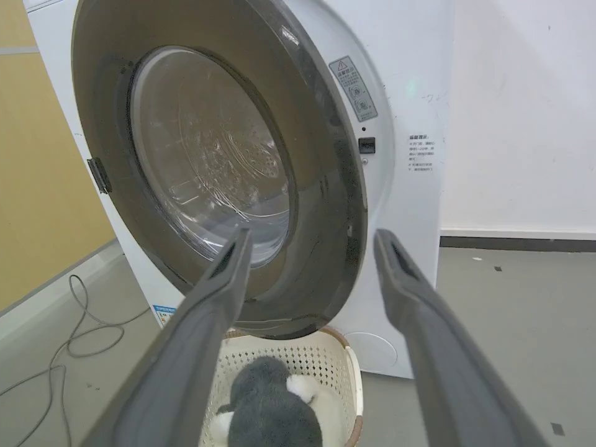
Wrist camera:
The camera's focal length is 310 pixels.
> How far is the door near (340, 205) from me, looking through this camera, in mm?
263
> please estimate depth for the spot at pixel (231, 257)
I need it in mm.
97
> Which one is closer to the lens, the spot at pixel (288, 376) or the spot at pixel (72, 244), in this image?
spot at pixel (288, 376)
